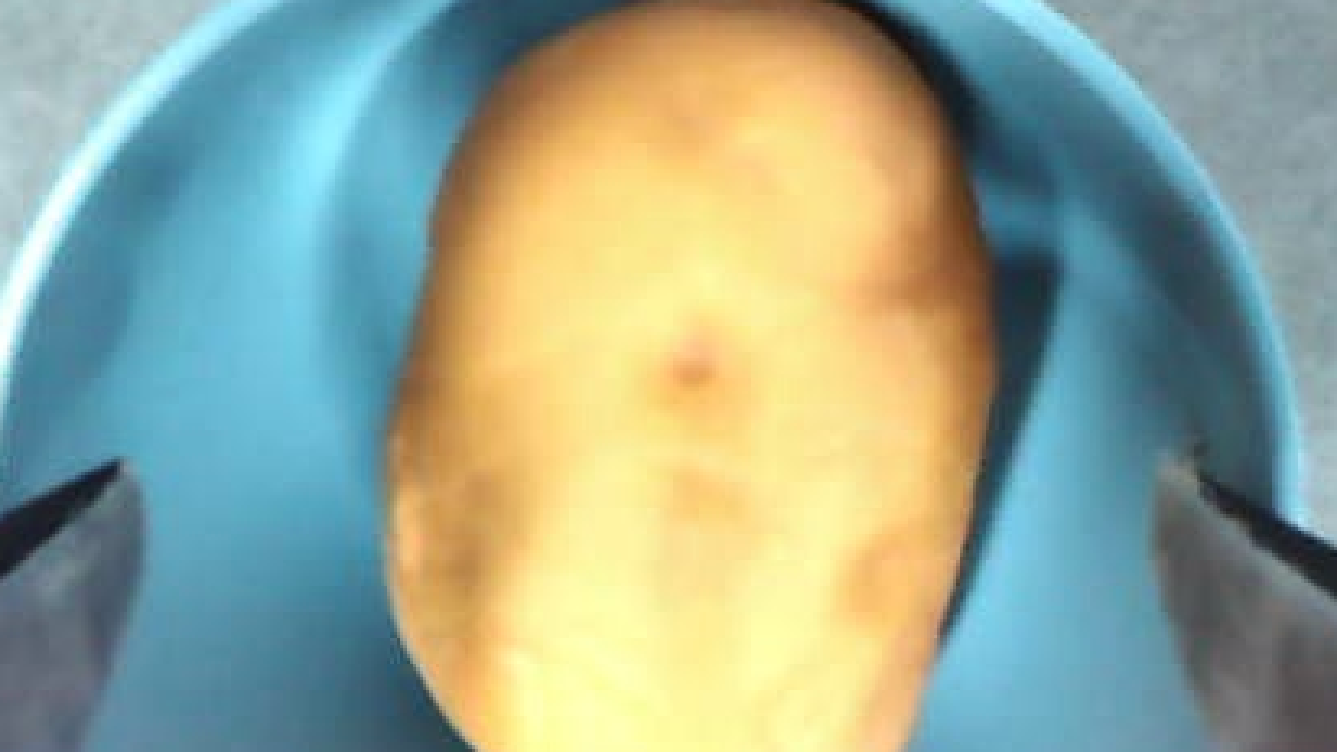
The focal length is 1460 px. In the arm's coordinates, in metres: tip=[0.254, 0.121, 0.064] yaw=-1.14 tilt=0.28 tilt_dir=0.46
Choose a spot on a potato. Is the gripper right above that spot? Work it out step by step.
Potato: at (688, 418)
Going straight down, the gripper lands at: (672, 499)
Offset right in the picture: about 0.001 m
Offset up in the picture: about 0.009 m
Picture right, in the arm's axes = (cos(yaw), sin(yaw)) = (cos(-1.14), sin(-1.14)) = (0.418, -0.909)
Picture up, in the arm's axes = (-sin(yaw), cos(yaw)) = (0.909, 0.418)
Move = offset right * picture right + offset up * picture up = 0.001 * (0.418, -0.909) + 0.009 * (0.909, 0.418) = (0.009, 0.003) m
New position = tip + move = (0.254, 0.121) + (0.009, 0.003) = (0.263, 0.124) m
Length of the move = sqrt(0.009^2 + 0.003^2) = 0.009 m
Lined up (within 0.02 m)? 0.009 < 0.02, so yes
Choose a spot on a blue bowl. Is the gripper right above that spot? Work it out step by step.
Blue bowl: at (222, 255)
Going straight down, the gripper lands at: (672, 499)
Offset right in the picture: about -0.048 m
Offset up in the picture: about 0.019 m
Picture right, in the arm's axes = (cos(yaw), sin(yaw)) = (cos(-1.14), sin(-1.14)) = (0.418, -0.909)
Picture up, in the arm's axes = (-sin(yaw), cos(yaw)) = (0.909, 0.418)
Move = offset right * picture right + offset up * picture up = -0.048 * (0.418, -0.909) + 0.019 * (0.909, 0.418) = (-0.003, 0.052) m
New position = tip + move = (0.254, 0.121) + (-0.003, 0.052) = (0.251, 0.173) m
Length of the move = sqrt((-0.003)^2 + 0.052^2) = 0.052 m
Lined up (within 0.02 m)? 0.052 >= 0.02, so no
